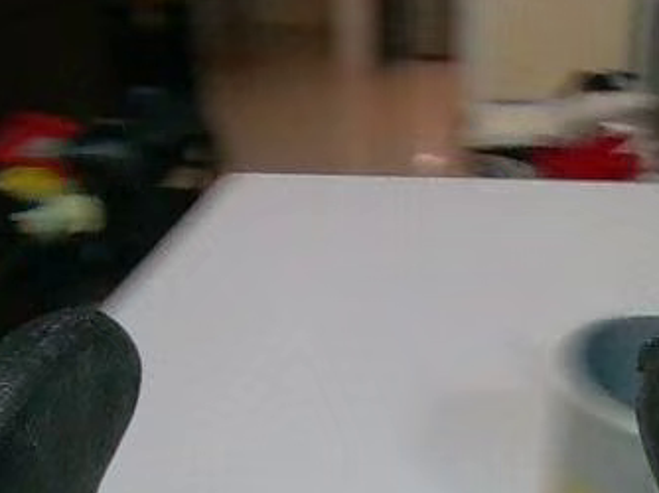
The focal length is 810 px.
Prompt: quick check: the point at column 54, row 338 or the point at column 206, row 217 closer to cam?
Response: the point at column 54, row 338

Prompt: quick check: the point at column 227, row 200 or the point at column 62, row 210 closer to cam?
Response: the point at column 227, row 200

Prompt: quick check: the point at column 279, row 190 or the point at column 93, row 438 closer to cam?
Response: the point at column 93, row 438

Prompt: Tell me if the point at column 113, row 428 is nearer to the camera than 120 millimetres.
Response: yes

